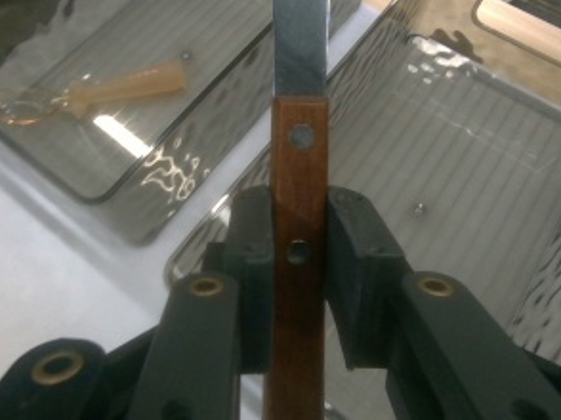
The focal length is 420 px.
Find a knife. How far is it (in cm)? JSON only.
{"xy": [298, 151], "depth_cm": 8.5}
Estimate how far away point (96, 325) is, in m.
0.232
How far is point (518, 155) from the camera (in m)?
0.272
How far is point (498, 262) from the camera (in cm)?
24.3
